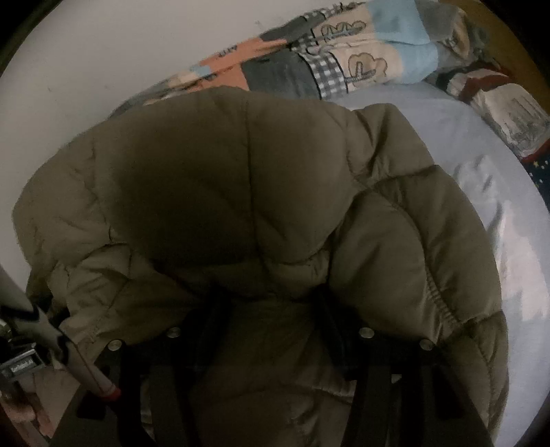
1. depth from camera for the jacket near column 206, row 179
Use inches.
3.5
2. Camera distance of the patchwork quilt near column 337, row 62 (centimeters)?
26.6
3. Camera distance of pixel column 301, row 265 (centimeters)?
10.6
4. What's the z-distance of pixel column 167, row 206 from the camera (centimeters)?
9.3
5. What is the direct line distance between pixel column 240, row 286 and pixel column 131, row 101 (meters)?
0.534
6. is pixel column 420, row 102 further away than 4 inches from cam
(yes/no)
Yes
